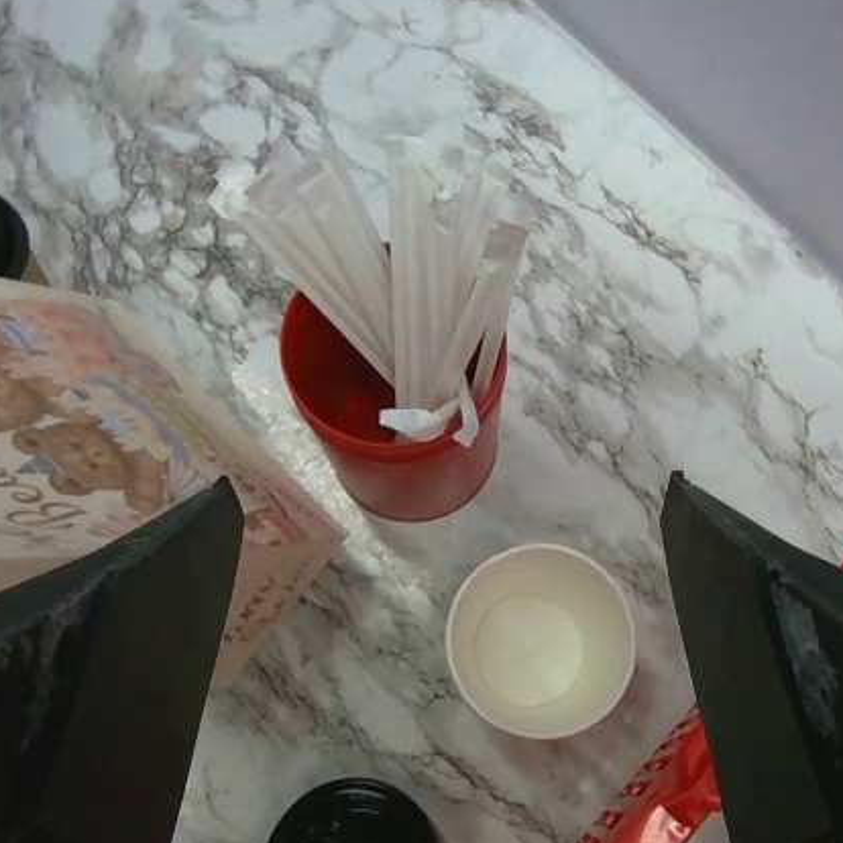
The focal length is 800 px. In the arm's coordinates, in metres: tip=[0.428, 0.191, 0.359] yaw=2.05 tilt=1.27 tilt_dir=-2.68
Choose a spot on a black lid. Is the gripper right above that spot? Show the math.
Black lid: pixel (357, 833)
Spot straight below the gripper: (453, 644)
Gap right in the picture ≈ -0.049 m
Gap up in the picture ≈ -0.085 m
Picture right, in the arm's axes = (cos(yaw), sin(yaw)) = (cos(2.05), sin(2.05)) = (-0.461, 0.887)
Picture up, in the arm's axes = (-sin(yaw), cos(yaw)) = (-0.887, -0.461)
Move = gap right × picture right + gap up × picture up = -0.049 × (-0.461, 0.887) + (-0.085) × (-0.887, -0.461) = (0.098, -0.004) m
Target = tip + move = (0.428, 0.191) + (0.098, -0.004) = (0.526, 0.187) m
Length of the move = √(0.098² + (-0.004)²) = 0.098 m
Lined up (within 0.02 m)? 0.098 ≥ 0.02, so no
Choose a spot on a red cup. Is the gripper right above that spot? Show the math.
Red cup: pixel (402, 479)
Spot straight below the gripper: (453, 644)
Gap right in the picture ≈ -0.025 m
Gap up in the picture ≈ 0.080 m
Picture right, in the arm's axes = (cos(yaw), sin(yaw)) = (cos(2.05), sin(2.05)) = (-0.461, 0.887)
Picture up, in the arm's axes = (-sin(yaw), cos(yaw)) = (-0.887, -0.461)
Move = gap right × picture right + gap up × picture up = -0.025 × (-0.461, 0.887) + 0.080 × (-0.887, -0.461) = (-0.059, -0.059) m
Target = tip + move = (0.428, 0.191) + (-0.059, -0.059) = (0.369, 0.132) m
Length of the move = √((-0.059)² + (-0.059)²) = 0.083 m
Lined up (within 0.02 m)? 0.083 ≥ 0.02, so no
